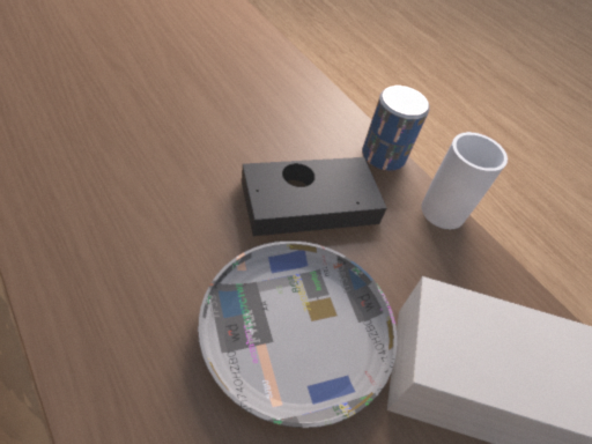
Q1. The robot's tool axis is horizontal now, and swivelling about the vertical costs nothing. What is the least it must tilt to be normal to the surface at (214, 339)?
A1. 62°

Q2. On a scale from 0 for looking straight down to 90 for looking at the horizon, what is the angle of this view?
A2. 40°

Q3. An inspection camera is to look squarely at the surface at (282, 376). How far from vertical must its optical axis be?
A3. 0°

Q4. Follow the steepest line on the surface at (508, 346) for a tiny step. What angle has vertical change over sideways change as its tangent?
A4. 0°

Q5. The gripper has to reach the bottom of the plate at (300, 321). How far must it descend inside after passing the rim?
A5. 20 mm

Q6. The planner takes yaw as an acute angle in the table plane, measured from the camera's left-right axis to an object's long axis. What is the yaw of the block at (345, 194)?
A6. 13°

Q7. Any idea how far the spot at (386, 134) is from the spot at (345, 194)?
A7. 118 mm

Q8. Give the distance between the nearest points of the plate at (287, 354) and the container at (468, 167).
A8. 160 mm

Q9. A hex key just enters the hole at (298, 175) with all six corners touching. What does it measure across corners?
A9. 47 mm

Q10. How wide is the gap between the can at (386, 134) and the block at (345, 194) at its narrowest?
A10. 28 mm

